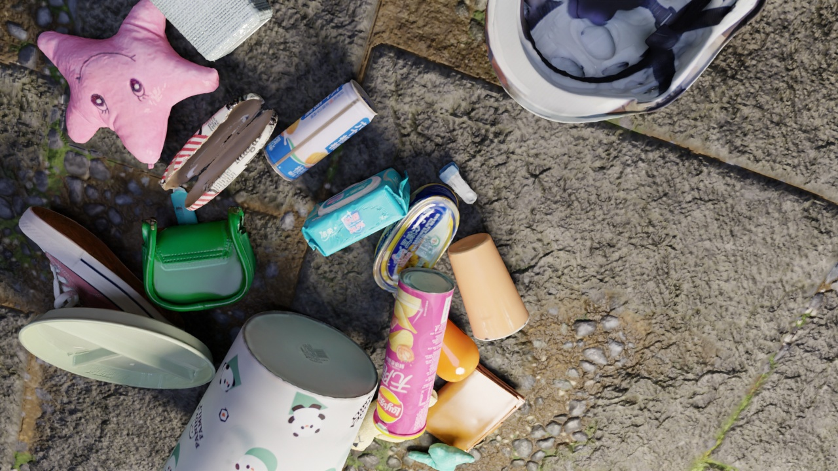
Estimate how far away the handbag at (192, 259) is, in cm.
74.9
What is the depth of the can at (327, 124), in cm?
70.8
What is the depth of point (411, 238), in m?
0.74
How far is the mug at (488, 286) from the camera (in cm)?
77.4
